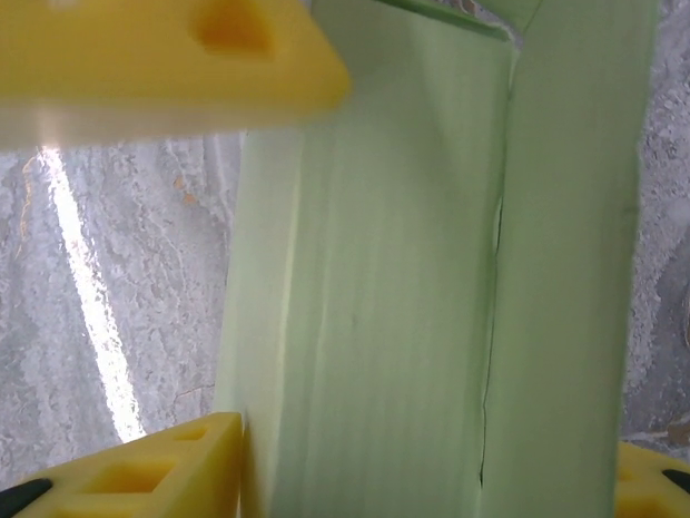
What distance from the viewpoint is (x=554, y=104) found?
65mm

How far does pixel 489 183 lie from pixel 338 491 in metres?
0.056

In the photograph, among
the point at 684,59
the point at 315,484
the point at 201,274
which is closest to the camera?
the point at 315,484

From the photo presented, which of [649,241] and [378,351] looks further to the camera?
[649,241]

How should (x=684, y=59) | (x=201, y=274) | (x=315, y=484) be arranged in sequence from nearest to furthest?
(x=315, y=484) → (x=201, y=274) → (x=684, y=59)

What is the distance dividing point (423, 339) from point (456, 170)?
1.13 inches

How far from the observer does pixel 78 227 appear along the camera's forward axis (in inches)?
6.49

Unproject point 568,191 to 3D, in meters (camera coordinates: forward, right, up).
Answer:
(0.060, 0.031, 0.009)

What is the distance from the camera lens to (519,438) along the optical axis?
64 millimetres

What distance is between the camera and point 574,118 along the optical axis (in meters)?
0.061

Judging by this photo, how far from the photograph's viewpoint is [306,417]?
0.219 feet

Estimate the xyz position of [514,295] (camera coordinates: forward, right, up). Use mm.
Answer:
(68, 27, -6)

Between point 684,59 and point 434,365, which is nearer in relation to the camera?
point 434,365

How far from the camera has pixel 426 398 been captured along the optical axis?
0.070m

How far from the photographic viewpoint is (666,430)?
0.611 ft

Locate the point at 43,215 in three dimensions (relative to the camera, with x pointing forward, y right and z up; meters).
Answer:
(0.164, -0.114, 0.016)

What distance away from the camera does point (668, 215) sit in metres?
0.189

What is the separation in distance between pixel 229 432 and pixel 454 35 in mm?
82

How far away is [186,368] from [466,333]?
0.423 ft

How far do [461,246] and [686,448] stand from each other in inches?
7.59

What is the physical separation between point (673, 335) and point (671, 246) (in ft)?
0.129

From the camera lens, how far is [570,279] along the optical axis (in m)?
0.058

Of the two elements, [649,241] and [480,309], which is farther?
[649,241]
